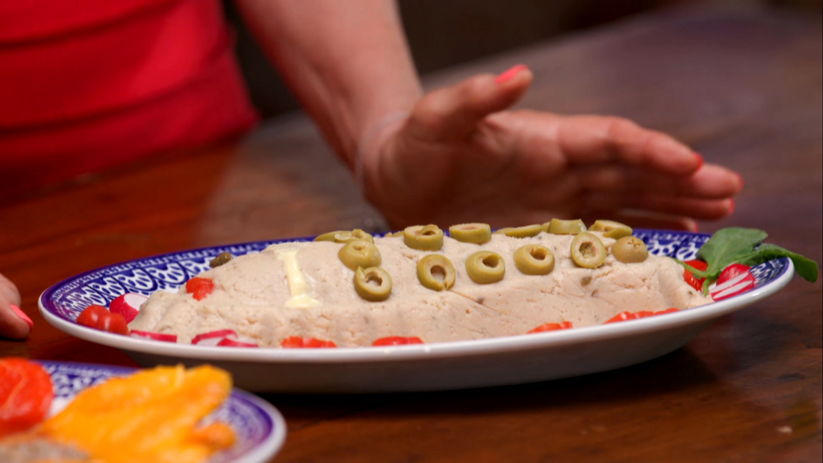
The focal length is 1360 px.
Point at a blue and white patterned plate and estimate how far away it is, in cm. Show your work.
Location: (408, 357)
Endpoints: (45, 316), (771, 293)
Apparent size = √((771 − 45)² + (316 − 293)²) = 726 px
Real size ≈ 32.6 cm
Distance = focal length × real size / apparent size = 1360 × 32.6 / 726 = 61.1 cm
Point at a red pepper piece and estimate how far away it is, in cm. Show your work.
Location: (638, 315)
Endpoints: (606, 321), (677, 309)
Apparent size = √((677 − 606)² + (321 − 309)²) = 72 px
Real size ≈ 3.4 cm
Distance = focal length × real size / apparent size = 1360 × 3.4 / 72 = 64.2 cm
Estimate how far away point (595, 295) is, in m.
0.672
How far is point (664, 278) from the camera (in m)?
0.678
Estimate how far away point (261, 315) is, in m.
0.628
